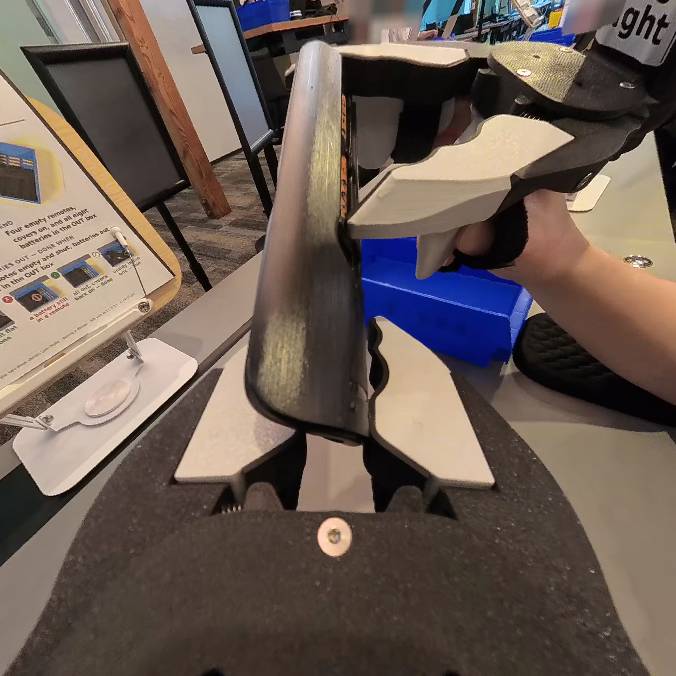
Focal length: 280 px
From the camera's viewpoint, the farther of the black remote at 311,256 and the blue bin at 439,307 is the blue bin.
The 3D distance between the black remote at 311,256 and the blue bin at 439,307 comes to 28.3 centimeters.
Pixel 407,92 has a depth from the camera of 14.7 centimeters.
From the viewpoint of this photo, the table at 585,494 is 25.9 centimeters away.
The front-to-back separation from pixel 297,345 back to pixel 390,195 is 2.8 centimeters.
From where the picture was taken, pixel 649,287 is about 21.4 centimeters away.
Between pixel 27,37 and pixel 468,98, the nearer to the camera turns out to be pixel 468,98.
A string stretched from the table at 585,494 to pixel 297,345 would measure 33.7 centimeters.
